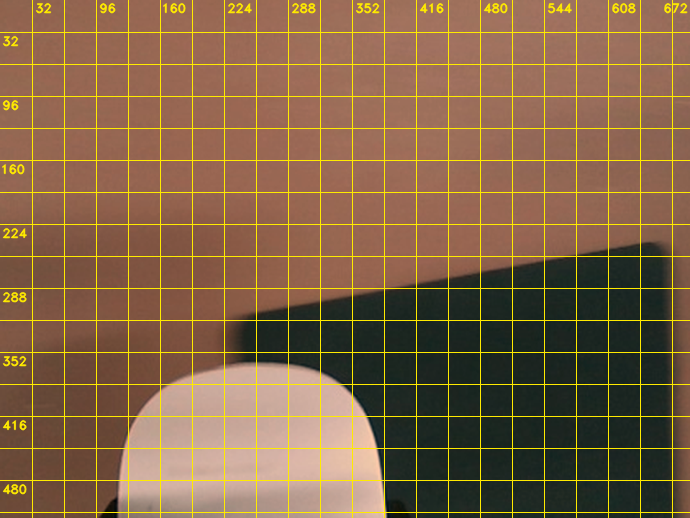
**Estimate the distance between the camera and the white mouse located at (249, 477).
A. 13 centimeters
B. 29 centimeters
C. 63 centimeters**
A

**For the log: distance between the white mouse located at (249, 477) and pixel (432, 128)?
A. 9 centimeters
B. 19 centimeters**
B

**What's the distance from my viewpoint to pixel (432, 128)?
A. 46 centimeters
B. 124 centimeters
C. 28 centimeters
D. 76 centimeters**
C

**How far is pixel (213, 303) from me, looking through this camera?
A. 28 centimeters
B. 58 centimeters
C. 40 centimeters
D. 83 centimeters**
A

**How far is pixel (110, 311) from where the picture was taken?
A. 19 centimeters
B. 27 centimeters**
B

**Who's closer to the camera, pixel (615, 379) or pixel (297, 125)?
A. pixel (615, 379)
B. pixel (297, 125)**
B

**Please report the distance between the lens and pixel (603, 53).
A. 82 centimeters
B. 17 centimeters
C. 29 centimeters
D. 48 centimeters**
C

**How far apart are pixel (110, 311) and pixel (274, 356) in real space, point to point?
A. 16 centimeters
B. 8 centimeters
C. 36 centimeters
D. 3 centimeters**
B

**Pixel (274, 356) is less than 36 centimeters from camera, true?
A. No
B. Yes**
B

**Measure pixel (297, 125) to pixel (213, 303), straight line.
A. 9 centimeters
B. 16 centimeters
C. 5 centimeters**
A

